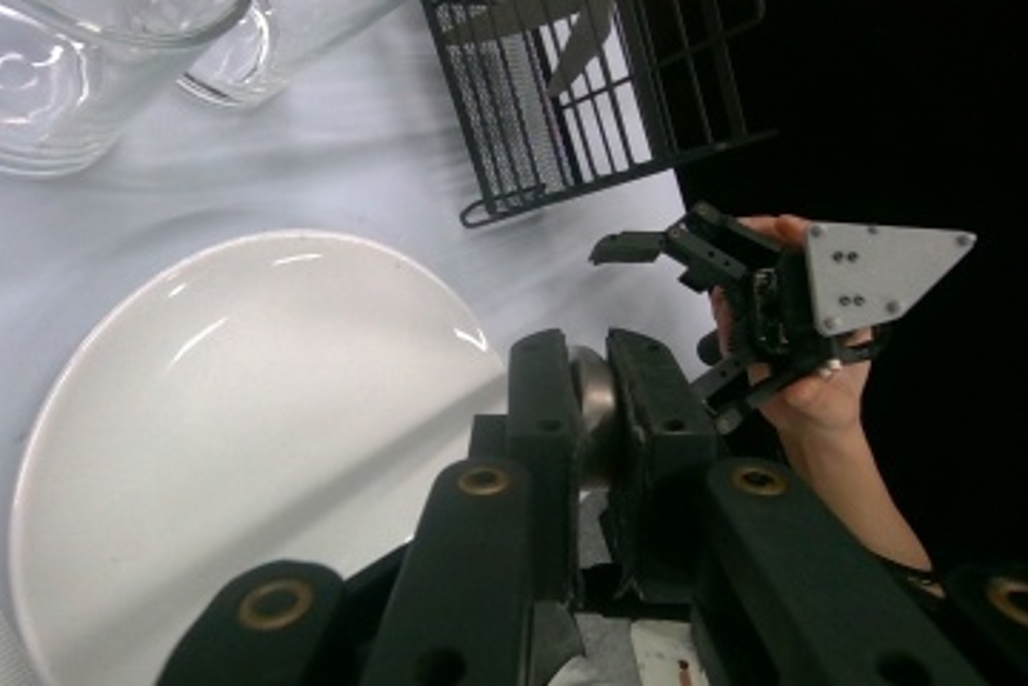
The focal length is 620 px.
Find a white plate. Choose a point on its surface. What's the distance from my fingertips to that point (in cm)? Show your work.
Where the fingertips would meet: at (578, 383), depth ≈ 11.4 cm
White plate: at (266, 398), depth ≈ 23.9 cm
Ahead = object depth - fingertip depth = 23.9 - 11.4 = 12.5 cm
Right of the fingertips ≈ -11.0 cm
Down from the fingertips ≈ 1.4 cm
Distance = √(ahead² + right² + down²) = √(12.5² + (-11.0)² + 1.4²) = 16.7 cm
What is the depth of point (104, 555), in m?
0.19
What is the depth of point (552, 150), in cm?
38.2
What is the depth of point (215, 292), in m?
0.22
